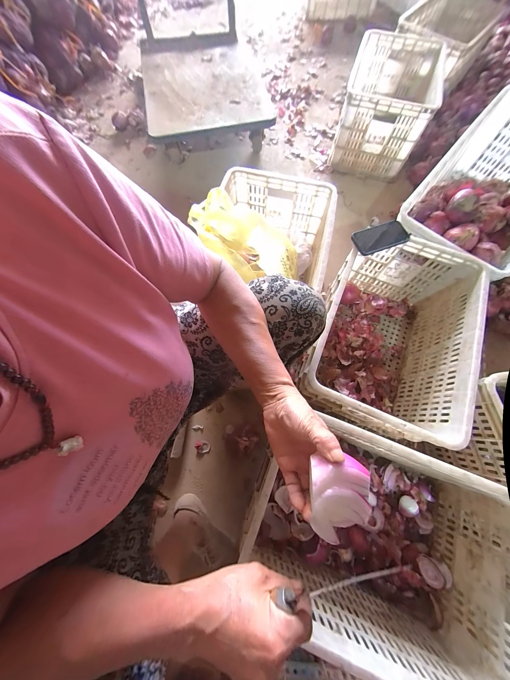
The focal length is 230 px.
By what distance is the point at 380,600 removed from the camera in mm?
559

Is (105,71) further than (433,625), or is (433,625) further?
(105,71)

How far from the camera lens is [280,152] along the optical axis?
3.880 ft

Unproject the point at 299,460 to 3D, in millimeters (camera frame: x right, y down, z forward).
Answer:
(56, 151, 286)

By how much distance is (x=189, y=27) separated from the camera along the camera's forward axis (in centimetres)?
156.8

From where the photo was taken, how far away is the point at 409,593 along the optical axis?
0.58 meters

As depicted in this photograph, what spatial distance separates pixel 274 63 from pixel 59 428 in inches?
87.62

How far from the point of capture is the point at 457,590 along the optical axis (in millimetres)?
513

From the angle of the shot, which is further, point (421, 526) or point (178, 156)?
point (178, 156)

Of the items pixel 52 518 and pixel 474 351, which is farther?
pixel 474 351

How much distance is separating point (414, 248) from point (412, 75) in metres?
1.12

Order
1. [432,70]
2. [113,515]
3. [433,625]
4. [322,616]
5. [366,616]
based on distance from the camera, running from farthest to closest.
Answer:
[432,70] → [433,625] → [366,616] → [322,616] → [113,515]

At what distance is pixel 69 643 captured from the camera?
0.698 ft

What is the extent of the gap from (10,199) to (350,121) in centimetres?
127.5

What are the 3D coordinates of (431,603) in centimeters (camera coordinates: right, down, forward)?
(43.6, 65.1, 56.3)

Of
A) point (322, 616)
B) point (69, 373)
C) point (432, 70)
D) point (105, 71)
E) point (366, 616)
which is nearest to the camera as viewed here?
point (69, 373)

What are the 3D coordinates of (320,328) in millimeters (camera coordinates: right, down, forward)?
(110, -19, 387)

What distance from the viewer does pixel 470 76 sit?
48.98 inches

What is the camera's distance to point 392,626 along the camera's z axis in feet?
1.57

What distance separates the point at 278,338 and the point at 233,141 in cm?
132.7

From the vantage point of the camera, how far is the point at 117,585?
0.25 m

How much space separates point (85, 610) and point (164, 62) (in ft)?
6.13

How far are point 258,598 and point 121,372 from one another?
0.846ft
